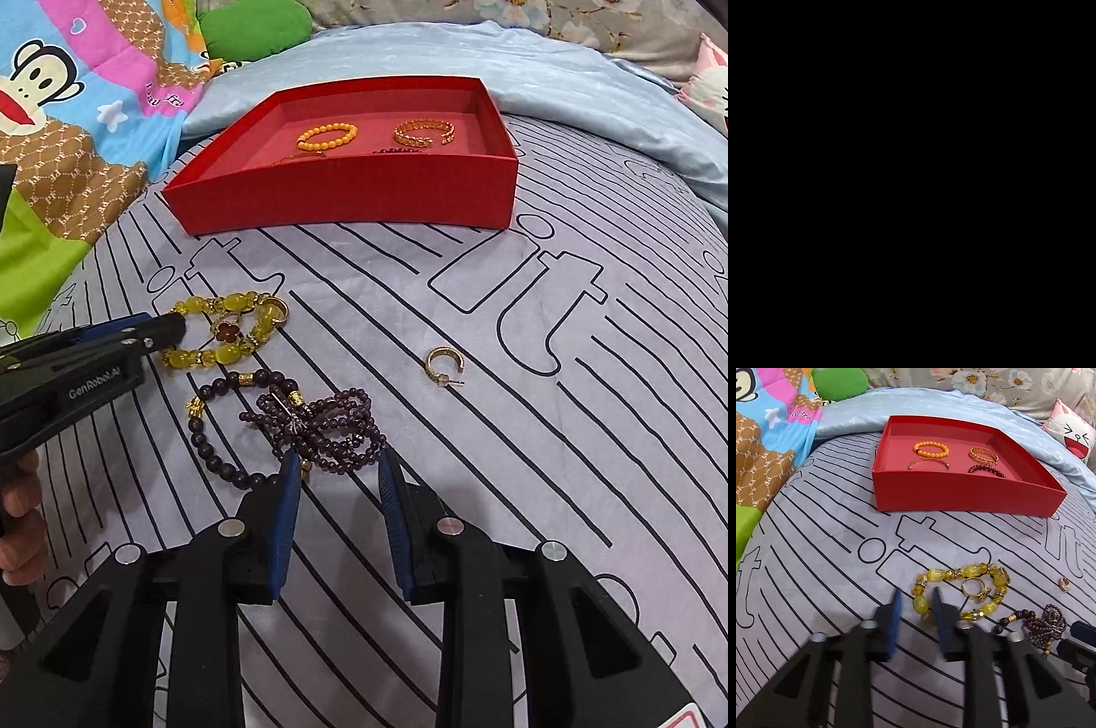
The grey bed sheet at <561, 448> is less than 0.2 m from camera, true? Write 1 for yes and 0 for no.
1
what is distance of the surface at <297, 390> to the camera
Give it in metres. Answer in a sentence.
I'd say 0.154 m.
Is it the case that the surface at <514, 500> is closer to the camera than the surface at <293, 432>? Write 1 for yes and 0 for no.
1
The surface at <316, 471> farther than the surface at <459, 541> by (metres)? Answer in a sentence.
It's 0.067 m farther away.
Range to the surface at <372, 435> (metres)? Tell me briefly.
Looks like 0.137 m.
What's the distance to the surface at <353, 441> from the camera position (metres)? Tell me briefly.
Around 0.138 m.
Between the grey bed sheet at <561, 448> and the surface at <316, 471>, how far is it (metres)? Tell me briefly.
Approximately 0.104 m.
